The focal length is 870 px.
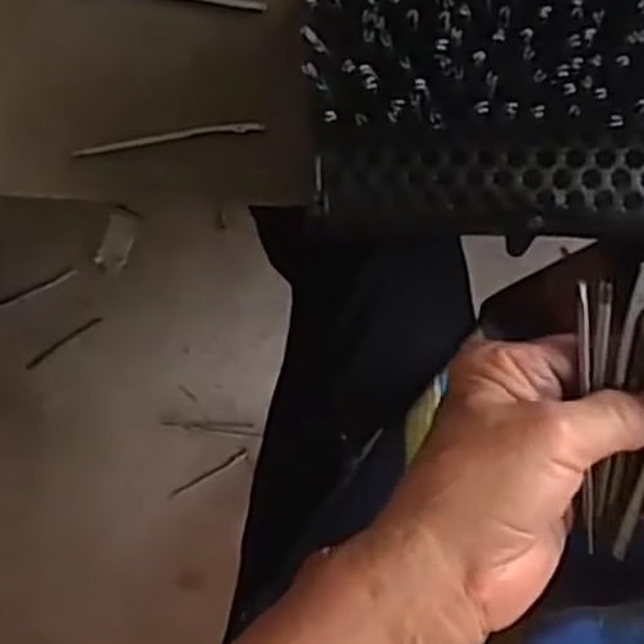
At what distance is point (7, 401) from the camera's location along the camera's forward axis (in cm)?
103.2

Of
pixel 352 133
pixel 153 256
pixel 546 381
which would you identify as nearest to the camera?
pixel 546 381

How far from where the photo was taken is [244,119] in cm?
46.2

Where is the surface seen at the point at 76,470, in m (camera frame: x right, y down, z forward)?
(-0.286, 0.172, 1.034)

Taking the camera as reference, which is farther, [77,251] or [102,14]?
[77,251]

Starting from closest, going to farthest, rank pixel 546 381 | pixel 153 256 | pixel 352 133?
pixel 546 381 < pixel 352 133 < pixel 153 256

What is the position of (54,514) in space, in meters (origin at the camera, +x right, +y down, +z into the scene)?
(-0.312, 0.223, 1.038)

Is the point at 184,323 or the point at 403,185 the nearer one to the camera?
the point at 403,185

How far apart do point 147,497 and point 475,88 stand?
720 millimetres

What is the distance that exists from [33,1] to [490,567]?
377 millimetres

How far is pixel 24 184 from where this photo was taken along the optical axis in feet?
1.604

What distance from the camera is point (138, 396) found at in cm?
100.9

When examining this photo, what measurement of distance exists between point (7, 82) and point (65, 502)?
2.190 ft

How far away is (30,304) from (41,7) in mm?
604

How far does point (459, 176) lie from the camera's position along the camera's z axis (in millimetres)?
446

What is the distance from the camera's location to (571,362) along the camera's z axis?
317 millimetres

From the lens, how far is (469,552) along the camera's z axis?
28.0 cm

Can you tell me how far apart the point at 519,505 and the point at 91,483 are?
2.725ft

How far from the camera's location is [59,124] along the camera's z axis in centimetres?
47.7

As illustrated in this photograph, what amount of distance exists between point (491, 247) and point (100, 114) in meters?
0.413

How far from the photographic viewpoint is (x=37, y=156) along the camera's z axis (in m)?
0.483

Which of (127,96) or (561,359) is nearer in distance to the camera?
(561,359)

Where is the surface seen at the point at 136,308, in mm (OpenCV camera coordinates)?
(-211, -16, 995)
